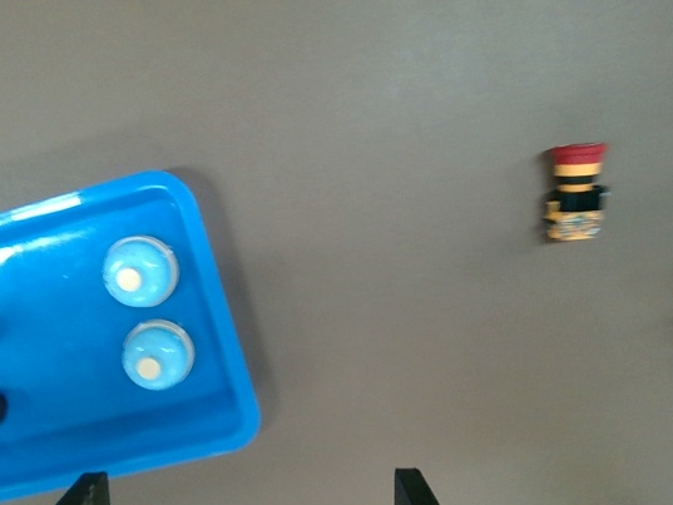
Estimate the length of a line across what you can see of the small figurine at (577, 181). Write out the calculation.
Real size ≈ 7.7 cm
Edge pixels: (577, 144), (577, 239)
Size in pixels = 239 - 144 = 95 px
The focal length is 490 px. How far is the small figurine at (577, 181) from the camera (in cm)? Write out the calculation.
Depth = focal length · real size / size in pixels = 490 · 7.7 / 95 = 39.7 cm
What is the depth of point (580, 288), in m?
0.44
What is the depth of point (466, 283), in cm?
44.1
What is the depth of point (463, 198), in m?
0.42
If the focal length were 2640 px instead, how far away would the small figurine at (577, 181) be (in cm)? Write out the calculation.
Depth = focal length · real size / size in pixels = 2640 · 7.7 / 95 = 214.0 cm
